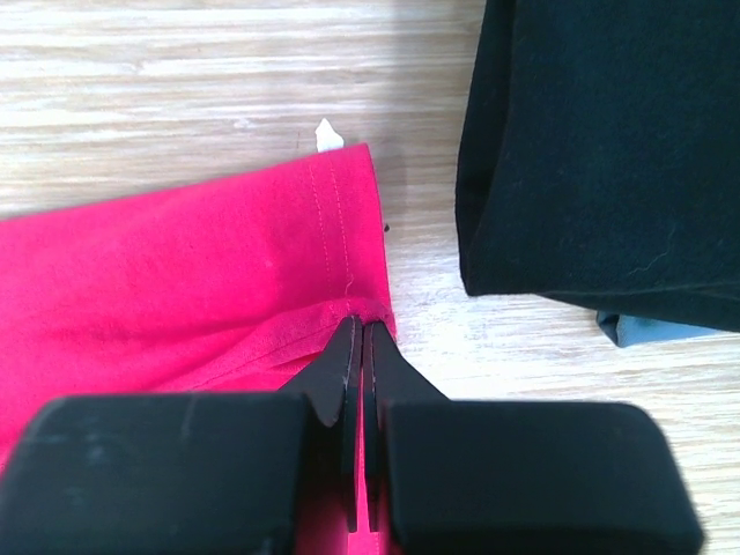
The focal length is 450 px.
Of the two, the spot at pixel (671, 246) and the small white label located at (328, 137), which one is farther back? The small white label located at (328, 137).
how about the spot at pixel (29, 380), is it farther than 100 millimetres from the camera
Return a boolean. True
More than 100 millimetres between the camera and the spot at pixel (230, 146)? Return a boolean. True
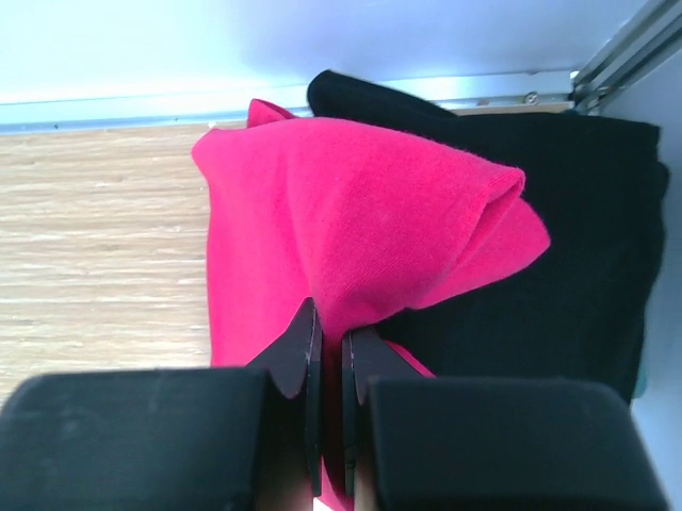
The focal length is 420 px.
Of the two, the spot at pixel (242, 20) and the spot at pixel (450, 87), which one is farther back? The spot at pixel (450, 87).
how about the spot at pixel (420, 325), is it farther than 700 millimetres from the camera
Return a boolean. False
More than 150 millimetres between the camera and the back wall located at (448, 37)? Return a boolean. True
